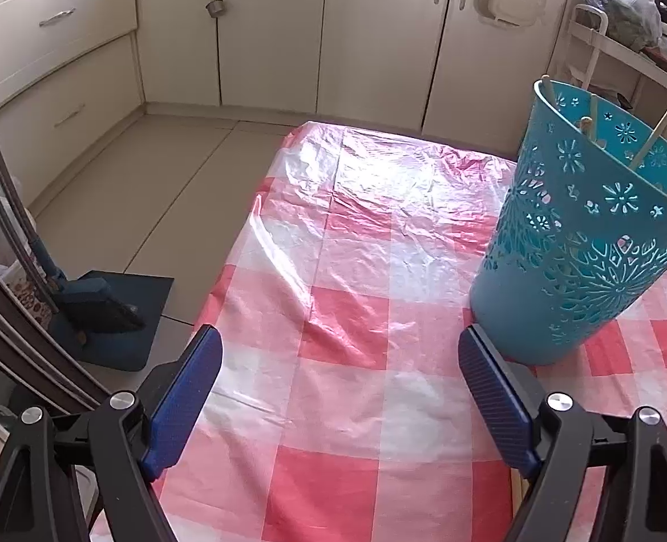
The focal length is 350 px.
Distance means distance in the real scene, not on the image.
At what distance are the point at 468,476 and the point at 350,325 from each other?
0.123m

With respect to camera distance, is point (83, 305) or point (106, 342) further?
point (106, 342)

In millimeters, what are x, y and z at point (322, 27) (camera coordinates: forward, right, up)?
(894, -36, 746)

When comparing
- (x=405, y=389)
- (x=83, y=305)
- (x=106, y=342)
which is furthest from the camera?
(x=106, y=342)

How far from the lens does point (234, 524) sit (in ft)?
0.459

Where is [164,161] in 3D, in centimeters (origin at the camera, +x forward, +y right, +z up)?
(104.2, -57.2, 35.7)

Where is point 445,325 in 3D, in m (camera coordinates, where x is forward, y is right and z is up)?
(0.235, 0.077, -0.039)

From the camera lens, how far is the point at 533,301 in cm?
17.8

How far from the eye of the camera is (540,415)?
0.070m

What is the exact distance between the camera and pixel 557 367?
0.702ft

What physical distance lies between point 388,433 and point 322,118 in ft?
3.813

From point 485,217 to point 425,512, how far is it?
263mm

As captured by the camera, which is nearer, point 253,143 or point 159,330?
point 159,330

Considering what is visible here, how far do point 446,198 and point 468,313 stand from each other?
0.431ft

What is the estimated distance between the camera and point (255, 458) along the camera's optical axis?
0.545ft

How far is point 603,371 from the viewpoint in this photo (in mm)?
210

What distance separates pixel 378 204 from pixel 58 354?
1.334ft

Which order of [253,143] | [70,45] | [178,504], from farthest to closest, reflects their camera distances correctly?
[253,143], [70,45], [178,504]

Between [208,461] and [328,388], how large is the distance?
0.081 meters

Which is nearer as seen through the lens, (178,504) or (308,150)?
(178,504)

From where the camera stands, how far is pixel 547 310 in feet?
0.568

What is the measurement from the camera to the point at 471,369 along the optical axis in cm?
10.6

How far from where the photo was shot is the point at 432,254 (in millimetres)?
278
